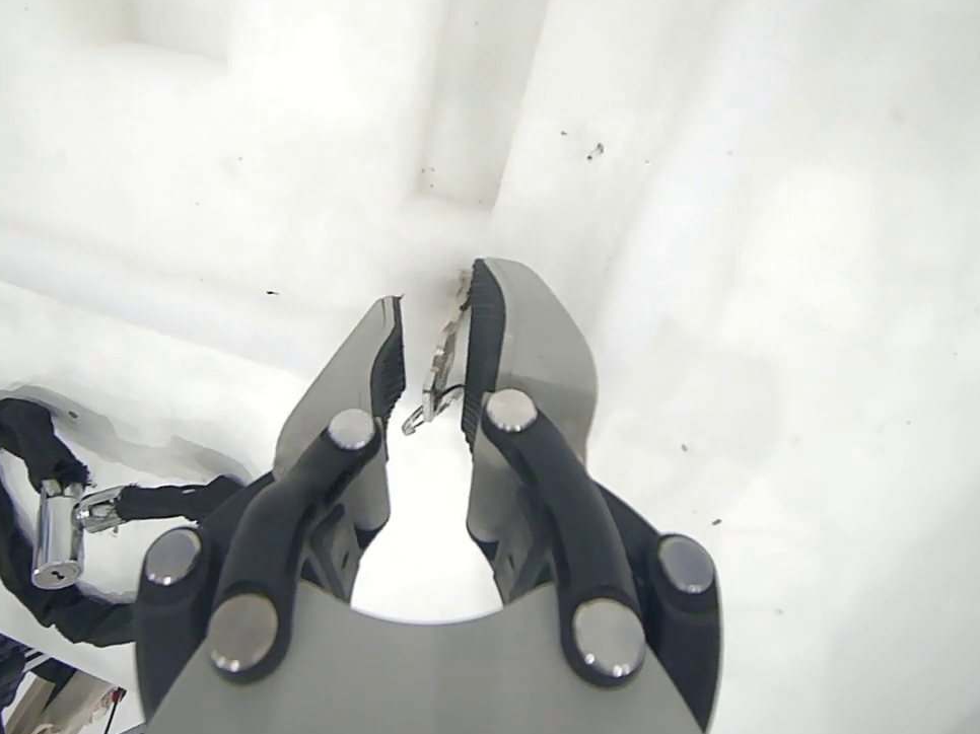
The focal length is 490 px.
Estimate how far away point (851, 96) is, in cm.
12.1
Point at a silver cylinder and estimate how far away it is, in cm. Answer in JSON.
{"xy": [59, 536], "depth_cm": 19.5}
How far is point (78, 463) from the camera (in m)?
0.22
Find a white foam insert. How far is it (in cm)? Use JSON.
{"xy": [771, 68], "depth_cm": 9.3}
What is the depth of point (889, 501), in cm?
16.4
